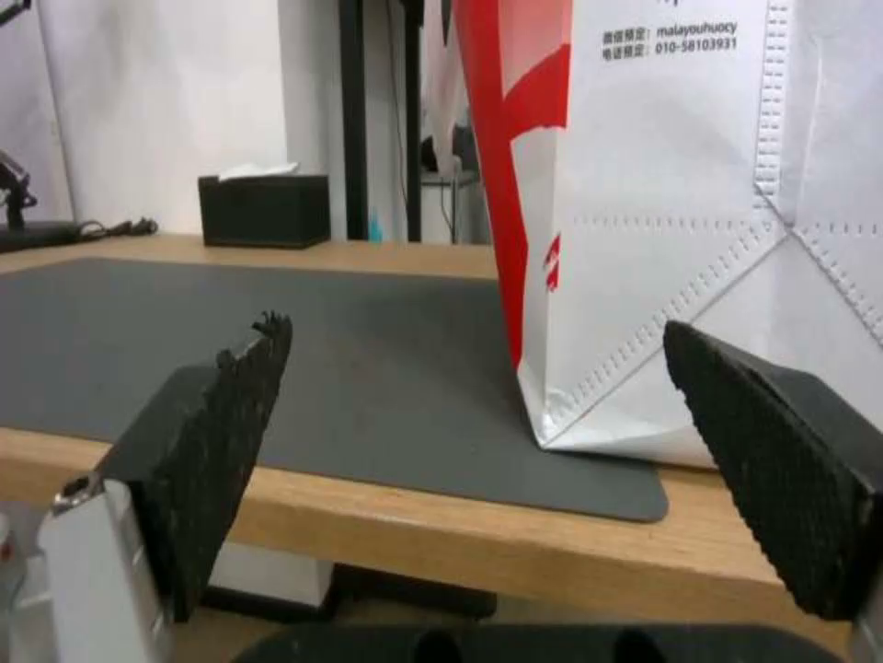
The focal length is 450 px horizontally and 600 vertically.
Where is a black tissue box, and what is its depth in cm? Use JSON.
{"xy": [274, 210], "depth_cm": 78.2}
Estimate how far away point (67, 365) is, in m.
0.365
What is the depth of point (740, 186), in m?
0.215
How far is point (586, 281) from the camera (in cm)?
24.8
